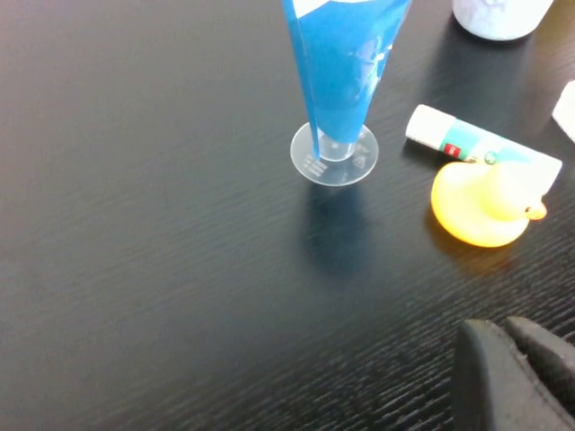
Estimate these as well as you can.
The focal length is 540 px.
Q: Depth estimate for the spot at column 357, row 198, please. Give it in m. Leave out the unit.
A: 0.308
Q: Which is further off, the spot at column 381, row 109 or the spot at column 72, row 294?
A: spot at column 381, row 109
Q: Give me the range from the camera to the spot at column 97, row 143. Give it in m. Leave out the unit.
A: 0.336
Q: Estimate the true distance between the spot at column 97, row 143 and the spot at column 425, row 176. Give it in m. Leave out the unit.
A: 0.198
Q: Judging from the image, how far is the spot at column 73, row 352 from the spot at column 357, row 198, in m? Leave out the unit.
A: 0.167
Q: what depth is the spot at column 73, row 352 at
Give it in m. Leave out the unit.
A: 0.265
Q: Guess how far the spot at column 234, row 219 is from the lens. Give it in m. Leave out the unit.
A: 0.303
